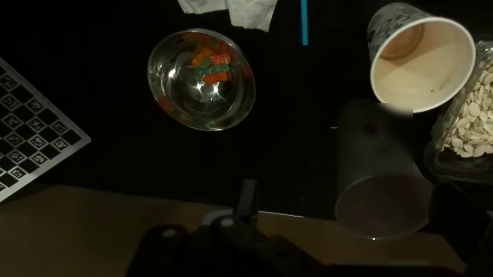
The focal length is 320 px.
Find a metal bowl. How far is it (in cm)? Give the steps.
Pixel: (201, 104)
Edges: (183, 30), (219, 130)
Size in the image = sqrt((219 - 183)^2 + (130 - 30)^2) = 106 px
Real size ≈ 12.2 cm
Depth = focal length * real size / size in the image = 320 * 12.2 / 106 = 36.8 cm
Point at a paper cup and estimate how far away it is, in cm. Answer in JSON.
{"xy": [431, 65], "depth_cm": 34.3}
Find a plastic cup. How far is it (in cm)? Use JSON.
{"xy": [381, 207], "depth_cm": 31.0}
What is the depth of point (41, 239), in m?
0.48
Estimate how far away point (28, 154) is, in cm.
48.0
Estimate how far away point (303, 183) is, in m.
0.52
